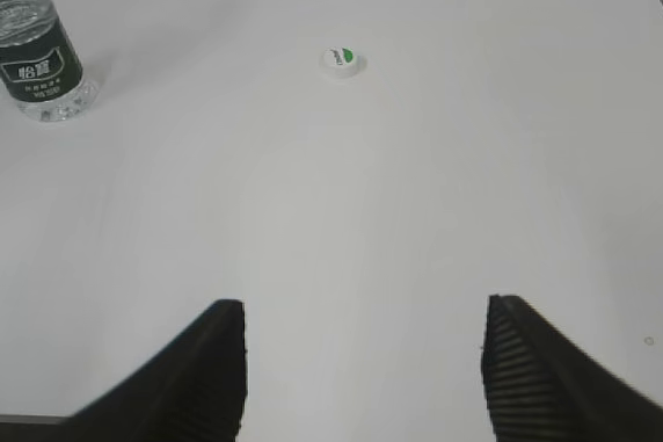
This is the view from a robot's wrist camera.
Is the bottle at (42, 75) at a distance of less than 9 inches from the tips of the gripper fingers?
no
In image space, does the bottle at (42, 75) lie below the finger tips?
no
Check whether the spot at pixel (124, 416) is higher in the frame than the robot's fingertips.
no
